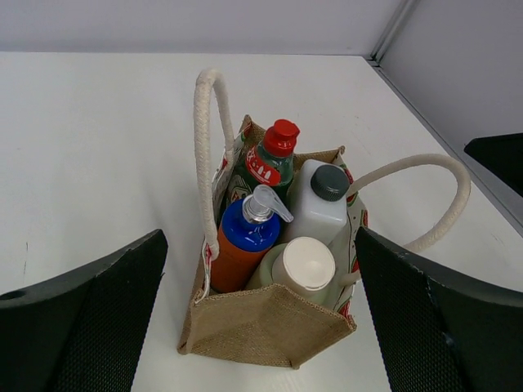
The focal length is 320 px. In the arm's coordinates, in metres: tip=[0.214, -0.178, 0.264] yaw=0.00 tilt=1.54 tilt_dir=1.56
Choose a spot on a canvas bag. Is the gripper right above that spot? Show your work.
Canvas bag: pixel (261, 327)
Where the gripper would land: (206, 346)
Gap right in the image ≈ 0.046 m
Gap up in the image ≈ 0.010 m
Image right, in the arm's axes = (cos(yaw), sin(yaw)) = (cos(0.00), sin(0.00)) = (1.000, 0.000)
Image up, in the arm's axes = (-sin(yaw), cos(yaw)) = (0.000, 1.000)
Move = gap right · image right + gap up · image up = 0.046 · (1.000, 0.000) + 0.010 · (0.000, 1.000) = (0.046, 0.010) m
Goal = tip + move = (0.214, -0.178) + (0.046, 0.010) = (0.260, -0.168) m
Distance to move = √(0.046² + 0.010²) = 0.047 m
Lined up (within 0.02 m)? 0.047 ≥ 0.02, so no
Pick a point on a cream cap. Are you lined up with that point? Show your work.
Cream cap: pixel (304, 265)
Where the gripper would land: (206, 346)
Gap right in the image ≈ 0.064 m
Gap up in the image ≈ 0.041 m
Image right, in the arm's axes = (cos(yaw), sin(yaw)) = (cos(0.00), sin(0.00)) = (1.000, 0.000)
Image up, in the arm's axes = (-sin(yaw), cos(yaw)) = (0.000, 1.000)
Move = gap right · image right + gap up · image up = 0.064 · (1.000, 0.000) + 0.041 · (0.000, 1.000) = (0.064, 0.041) m
Goal = tip + move = (0.214, -0.178) + (0.064, 0.041) = (0.278, -0.137) m
Distance to move = √(0.064² + 0.041²) = 0.076 m
Lined up (within 0.02 m)? 0.076 ≥ 0.02, so no
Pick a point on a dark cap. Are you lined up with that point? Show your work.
Dark cap: pixel (330, 181)
Where the gripper would land: (206, 346)
Gap right in the image ≈ 0.087 m
Gap up in the image ≈ 0.117 m
Image right, in the arm's axes = (cos(yaw), sin(yaw)) = (cos(0.00), sin(0.00)) = (1.000, 0.000)
Image up, in the arm's axes = (-sin(yaw), cos(yaw)) = (0.000, 1.000)
Move = gap right · image right + gap up · image up = 0.087 · (1.000, 0.000) + 0.117 · (0.000, 1.000) = (0.087, 0.117) m
Goal = tip + move = (0.214, -0.178) + (0.087, 0.117) = (0.301, -0.061) m
Distance to move = √(0.087² + 0.117²) = 0.146 m
Lined up (within 0.02 m)? 0.146 ≥ 0.02, so no
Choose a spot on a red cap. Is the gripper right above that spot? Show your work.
Red cap: pixel (281, 139)
Where the gripper would land: (206, 346)
Gap right in the image ≈ 0.033 m
Gap up in the image ≈ 0.136 m
Image right, in the arm's axes = (cos(yaw), sin(yaw)) = (cos(0.00), sin(0.00)) = (1.000, 0.000)
Image up, in the arm's axes = (-sin(yaw), cos(yaw)) = (0.000, 1.000)
Move = gap right · image right + gap up · image up = 0.033 · (1.000, 0.000) + 0.136 · (0.000, 1.000) = (0.033, 0.136) m
Goal = tip + move = (0.214, -0.178) + (0.033, 0.136) = (0.247, -0.042) m
Distance to move = √(0.033² + 0.136²) = 0.140 m
Lined up (within 0.02 m)? 0.140 ≥ 0.02, so no
